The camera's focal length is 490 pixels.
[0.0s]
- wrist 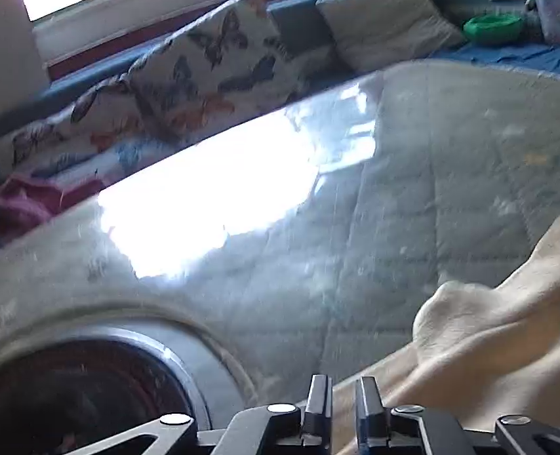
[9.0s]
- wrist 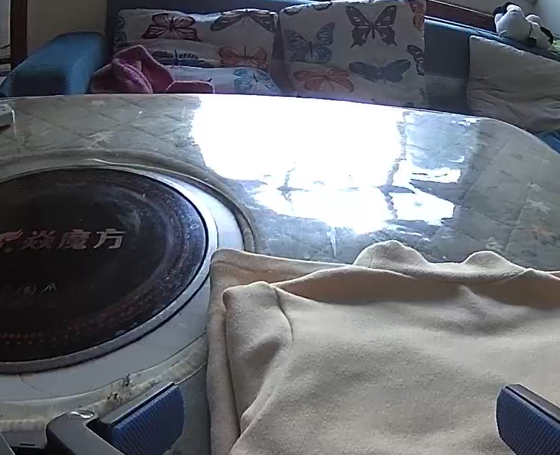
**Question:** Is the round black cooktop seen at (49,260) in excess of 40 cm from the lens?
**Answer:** No.

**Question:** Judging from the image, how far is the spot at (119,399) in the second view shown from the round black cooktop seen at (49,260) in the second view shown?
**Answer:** About 12.4 cm.

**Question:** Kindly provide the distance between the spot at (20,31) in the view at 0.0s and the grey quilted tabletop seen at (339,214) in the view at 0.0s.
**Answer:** About 177.4 cm.

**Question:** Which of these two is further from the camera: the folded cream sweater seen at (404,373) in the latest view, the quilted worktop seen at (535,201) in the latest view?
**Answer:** It would be the quilted worktop.

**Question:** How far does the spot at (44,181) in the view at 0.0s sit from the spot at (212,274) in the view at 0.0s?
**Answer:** Around 124.7 cm.

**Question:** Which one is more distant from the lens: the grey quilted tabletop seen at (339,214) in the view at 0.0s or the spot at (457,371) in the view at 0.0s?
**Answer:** The grey quilted tabletop seen at (339,214) in the view at 0.0s is the farther one.

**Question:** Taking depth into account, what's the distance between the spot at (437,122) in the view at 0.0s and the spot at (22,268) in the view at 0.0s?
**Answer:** It comes to 39.7 cm.

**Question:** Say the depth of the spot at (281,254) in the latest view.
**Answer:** The depth is 30.7 cm.

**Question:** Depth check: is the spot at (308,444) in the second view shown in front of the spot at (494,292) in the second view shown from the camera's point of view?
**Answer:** Yes.

